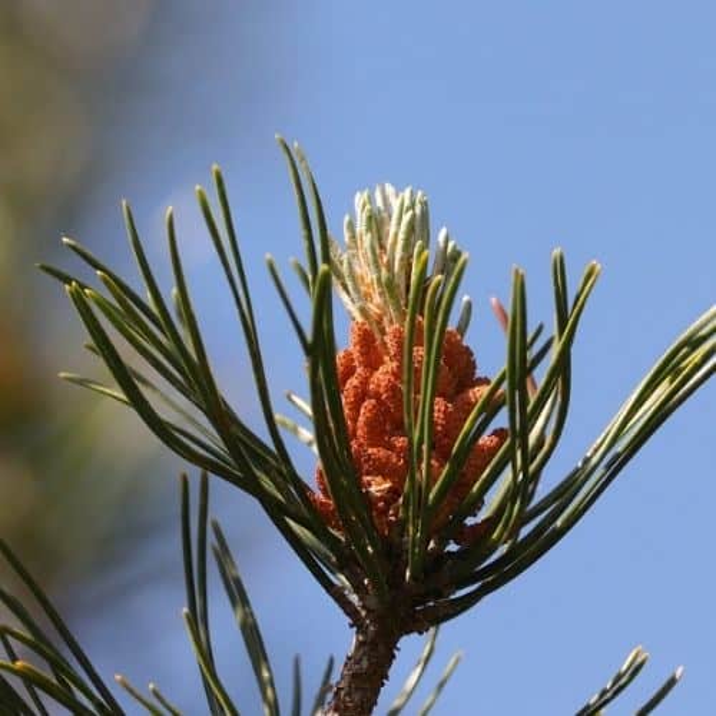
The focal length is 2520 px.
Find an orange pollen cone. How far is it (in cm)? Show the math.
Pixel: (387, 421)
Edges: (384, 536), (418, 318)
Size in pixels = sqrt((418 - 384)**2 + (536 - 318)**2) = 221 px
Physical size ~ 2.8 cm
Depth = focal length * physical size / size in pixels = 2520 * 2.8 / 221 = 31.9 cm
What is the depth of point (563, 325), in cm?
30.0
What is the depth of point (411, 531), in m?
0.309
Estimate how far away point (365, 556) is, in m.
0.310
